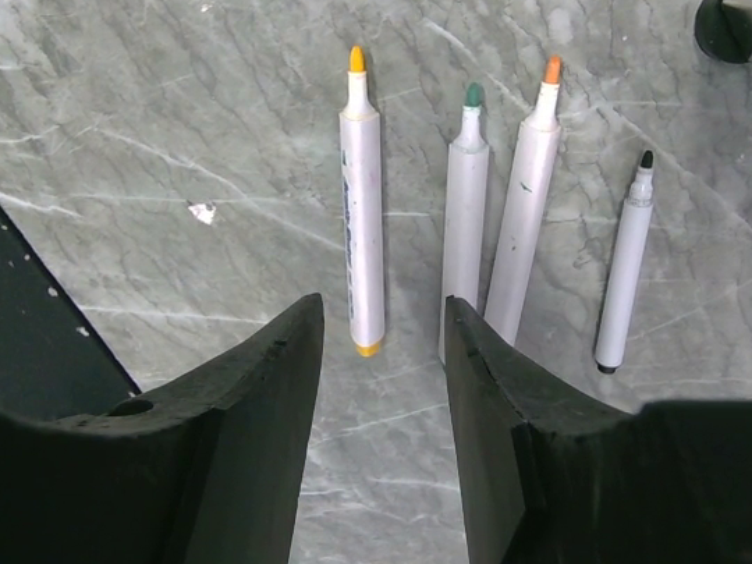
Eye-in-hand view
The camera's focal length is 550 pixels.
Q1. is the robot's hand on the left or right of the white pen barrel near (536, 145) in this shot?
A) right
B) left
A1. B) left

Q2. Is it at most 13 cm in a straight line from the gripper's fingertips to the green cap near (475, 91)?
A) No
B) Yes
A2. B) Yes

